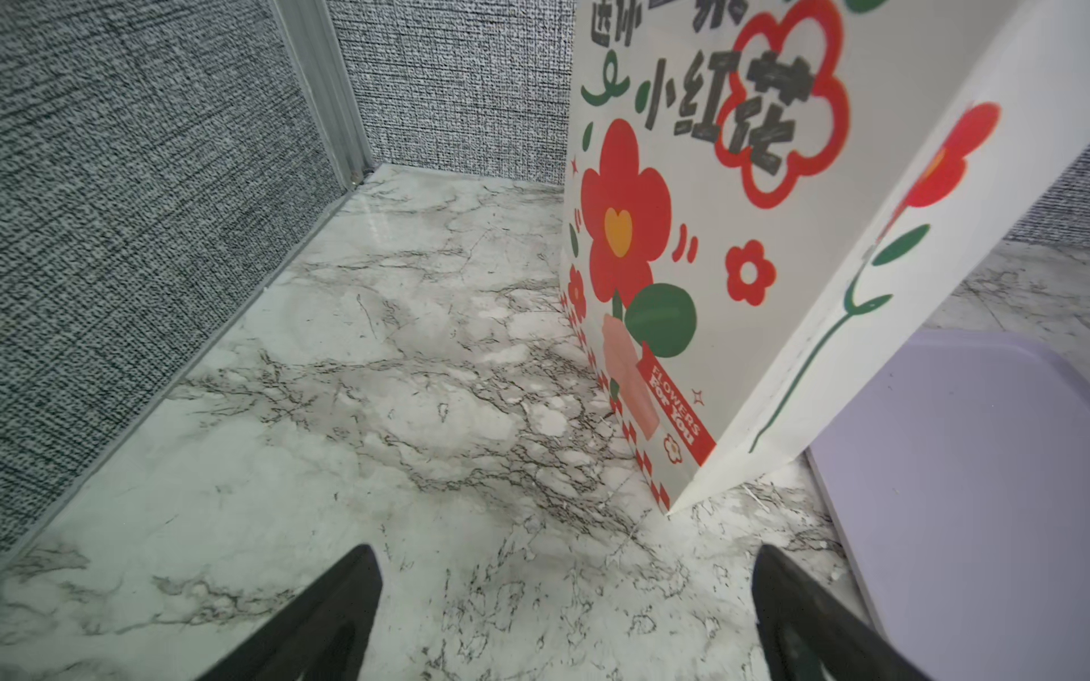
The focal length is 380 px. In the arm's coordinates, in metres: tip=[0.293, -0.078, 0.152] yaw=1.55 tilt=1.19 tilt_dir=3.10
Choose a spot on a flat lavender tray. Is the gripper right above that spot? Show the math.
Flat lavender tray: pixel (972, 500)
Going straight down, the gripper lands at: (542, 644)
Offset right in the picture ≈ 0.295 m
Offset up in the picture ≈ 0.073 m
Picture right, in the arm's axes = (cos(yaw), sin(yaw)) = (cos(1.55), sin(1.55)) = (0.021, 1.000)
Picture up, in the arm's axes = (-sin(yaw), cos(yaw)) = (-1.000, 0.021)
Move = offset right × picture right + offset up × picture up = 0.295 × (0.021, 1.000) + 0.073 × (-1.000, 0.021) = (-0.067, 0.297) m
Goal = tip + move = (0.293, -0.078) + (-0.067, 0.297) = (0.226, 0.219) m
Distance to move = √((-0.067)² + 0.297²) = 0.304 m
Lined up (within 0.02 m)? 0.304 ≥ 0.02, so no
